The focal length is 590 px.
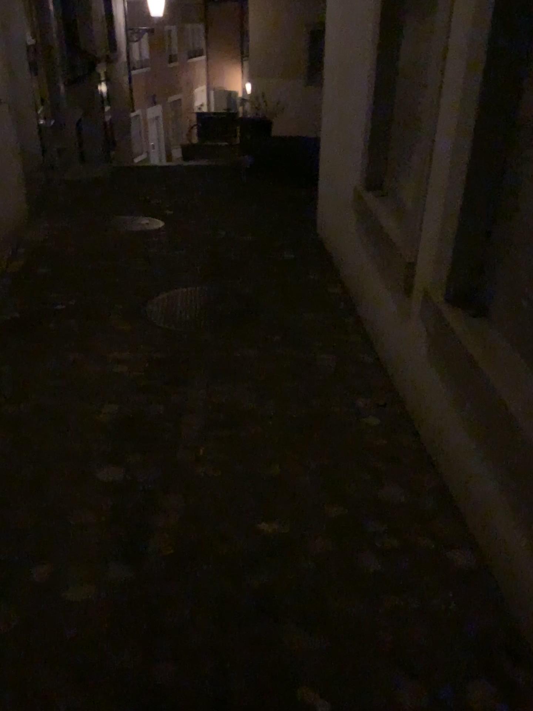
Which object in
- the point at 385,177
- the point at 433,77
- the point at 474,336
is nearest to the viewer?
the point at 474,336

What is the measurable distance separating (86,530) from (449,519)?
3.79 ft

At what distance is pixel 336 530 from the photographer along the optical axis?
1.86 meters

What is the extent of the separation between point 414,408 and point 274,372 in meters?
0.72

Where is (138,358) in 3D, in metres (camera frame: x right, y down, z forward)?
(-0.64, 0.05, 2.97)

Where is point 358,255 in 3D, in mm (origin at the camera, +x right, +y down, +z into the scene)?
(533, -530, 3402)

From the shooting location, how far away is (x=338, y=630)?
4.99 feet

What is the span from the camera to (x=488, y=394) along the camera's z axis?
1608mm

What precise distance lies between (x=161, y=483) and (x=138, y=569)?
402 millimetres

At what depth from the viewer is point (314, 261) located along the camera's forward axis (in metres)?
4.52

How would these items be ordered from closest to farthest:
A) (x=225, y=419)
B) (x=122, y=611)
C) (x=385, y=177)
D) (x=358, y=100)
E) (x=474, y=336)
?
1. (x=122, y=611)
2. (x=474, y=336)
3. (x=225, y=419)
4. (x=385, y=177)
5. (x=358, y=100)

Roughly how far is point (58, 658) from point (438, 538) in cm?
112

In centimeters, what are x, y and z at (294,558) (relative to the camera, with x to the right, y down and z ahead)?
(9, 62, 175)

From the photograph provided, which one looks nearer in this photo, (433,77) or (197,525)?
(197,525)

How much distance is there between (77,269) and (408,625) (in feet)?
11.3

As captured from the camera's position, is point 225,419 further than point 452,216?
Yes

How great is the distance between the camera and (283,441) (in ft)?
7.64

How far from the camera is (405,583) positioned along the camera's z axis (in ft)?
5.45

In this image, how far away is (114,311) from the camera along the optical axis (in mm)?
3543

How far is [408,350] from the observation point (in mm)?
2465

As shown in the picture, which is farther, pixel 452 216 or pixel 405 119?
pixel 405 119

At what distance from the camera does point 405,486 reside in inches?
81.3

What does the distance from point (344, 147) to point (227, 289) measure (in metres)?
1.18
